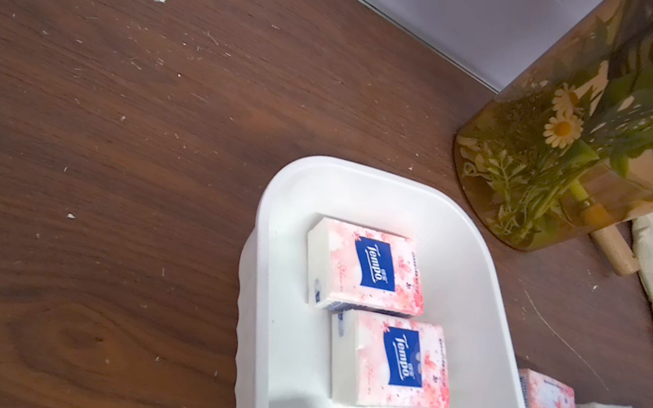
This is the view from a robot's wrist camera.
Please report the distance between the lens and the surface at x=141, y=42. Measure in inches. 10.5
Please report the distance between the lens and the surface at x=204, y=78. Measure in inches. 11.1
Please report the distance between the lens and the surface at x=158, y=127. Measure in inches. 9.6
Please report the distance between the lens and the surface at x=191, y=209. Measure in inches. 9.1
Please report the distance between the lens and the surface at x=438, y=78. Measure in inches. 17.9
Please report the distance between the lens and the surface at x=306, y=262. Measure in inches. 10.2
